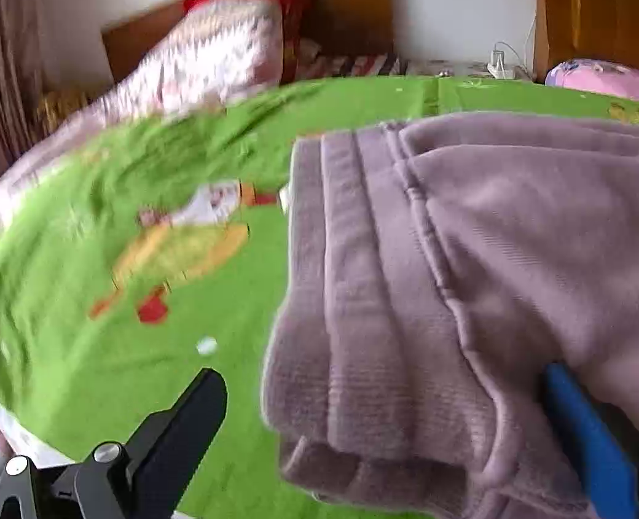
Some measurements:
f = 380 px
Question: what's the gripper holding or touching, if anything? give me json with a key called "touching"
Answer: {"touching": "folded mauve fabric"}

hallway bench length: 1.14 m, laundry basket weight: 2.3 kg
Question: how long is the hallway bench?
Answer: 1.14 m

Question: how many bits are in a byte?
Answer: 8 bits

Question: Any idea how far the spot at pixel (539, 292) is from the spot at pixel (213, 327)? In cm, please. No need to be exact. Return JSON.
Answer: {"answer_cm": 15}

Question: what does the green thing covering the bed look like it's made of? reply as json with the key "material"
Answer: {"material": "fabric"}

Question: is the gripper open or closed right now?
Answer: it's open

